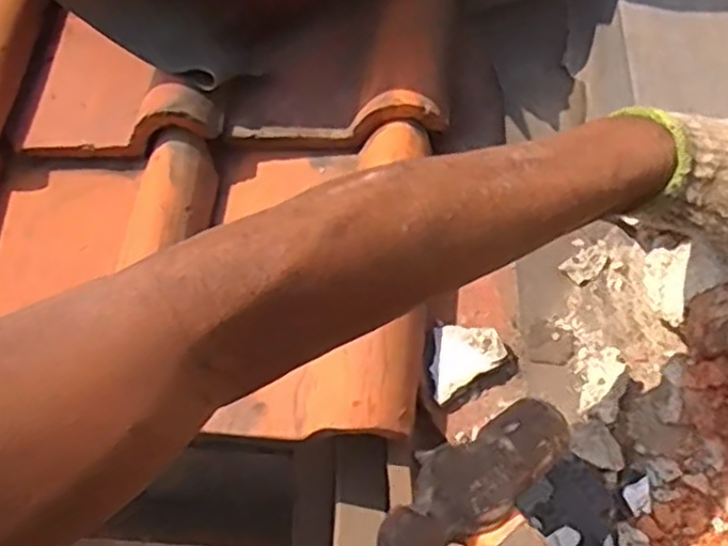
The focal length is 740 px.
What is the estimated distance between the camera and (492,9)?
2.230 feet

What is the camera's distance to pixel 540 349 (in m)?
0.531

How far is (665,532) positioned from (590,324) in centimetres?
14.5

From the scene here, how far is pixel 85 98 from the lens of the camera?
0.649m

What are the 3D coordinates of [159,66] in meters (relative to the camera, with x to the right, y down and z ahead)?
(-0.167, -0.168, 0.610)

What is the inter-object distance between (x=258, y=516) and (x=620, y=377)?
882 millimetres

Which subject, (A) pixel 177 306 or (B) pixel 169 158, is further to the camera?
(B) pixel 169 158

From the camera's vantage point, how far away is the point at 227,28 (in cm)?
60.2

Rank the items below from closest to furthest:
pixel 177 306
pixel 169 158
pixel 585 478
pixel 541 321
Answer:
pixel 177 306 < pixel 585 478 < pixel 541 321 < pixel 169 158

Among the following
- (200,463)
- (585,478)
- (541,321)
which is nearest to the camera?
(585,478)

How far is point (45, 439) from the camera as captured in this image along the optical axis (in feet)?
0.733

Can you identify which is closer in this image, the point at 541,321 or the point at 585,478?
the point at 585,478

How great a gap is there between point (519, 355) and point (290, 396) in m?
0.173

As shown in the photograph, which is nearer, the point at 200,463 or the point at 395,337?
the point at 395,337

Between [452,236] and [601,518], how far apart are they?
0.819 feet

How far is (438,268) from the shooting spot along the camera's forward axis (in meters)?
0.313

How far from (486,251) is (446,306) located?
0.235 metres

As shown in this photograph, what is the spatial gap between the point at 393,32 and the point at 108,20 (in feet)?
0.750

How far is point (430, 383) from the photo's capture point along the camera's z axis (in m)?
0.533

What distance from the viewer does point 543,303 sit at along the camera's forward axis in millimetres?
545

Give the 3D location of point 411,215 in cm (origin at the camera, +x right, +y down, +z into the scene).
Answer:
(1.9, -2.3, 30.2)

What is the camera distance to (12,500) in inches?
8.30

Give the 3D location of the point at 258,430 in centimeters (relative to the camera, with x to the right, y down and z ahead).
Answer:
(-7.5, 11.2, 52.3)
